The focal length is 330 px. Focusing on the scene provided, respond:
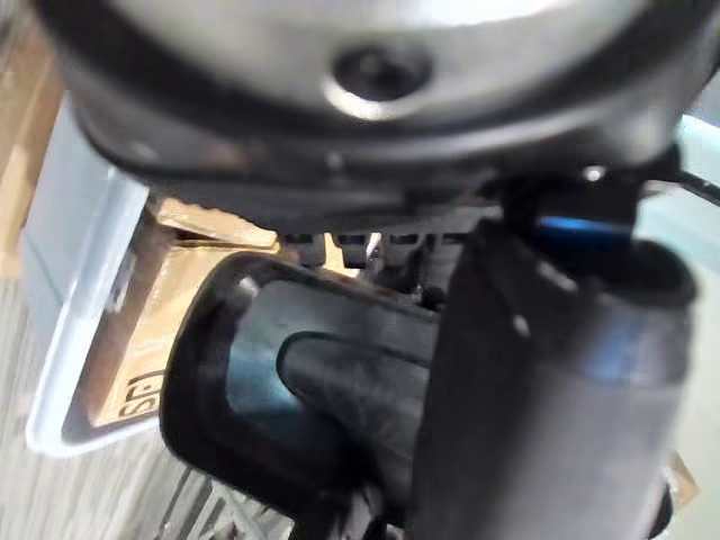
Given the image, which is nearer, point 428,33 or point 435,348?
point 428,33

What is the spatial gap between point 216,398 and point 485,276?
0.15 m

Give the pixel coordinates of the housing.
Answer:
(304,381)

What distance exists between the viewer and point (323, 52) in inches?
1.66

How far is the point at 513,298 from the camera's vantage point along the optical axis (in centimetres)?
4.8

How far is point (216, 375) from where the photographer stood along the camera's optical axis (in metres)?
0.15

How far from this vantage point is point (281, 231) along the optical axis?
3.36 inches

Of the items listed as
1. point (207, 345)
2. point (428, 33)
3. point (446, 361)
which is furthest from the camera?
point (207, 345)

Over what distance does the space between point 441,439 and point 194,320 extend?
131mm

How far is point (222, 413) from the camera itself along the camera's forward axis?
6.12 inches

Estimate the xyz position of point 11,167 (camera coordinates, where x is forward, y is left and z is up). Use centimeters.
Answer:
(46.2, 51.5, 17.2)

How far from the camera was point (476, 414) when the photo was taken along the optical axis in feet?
0.17

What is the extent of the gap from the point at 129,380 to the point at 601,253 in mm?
460

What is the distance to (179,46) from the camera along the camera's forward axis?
1.68 inches

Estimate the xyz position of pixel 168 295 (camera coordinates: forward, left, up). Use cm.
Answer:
(34.2, 21.1, -0.7)

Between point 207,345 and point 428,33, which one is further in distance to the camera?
point 207,345

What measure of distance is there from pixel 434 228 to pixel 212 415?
13.4 centimetres

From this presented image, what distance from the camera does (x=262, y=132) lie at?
0.157 feet
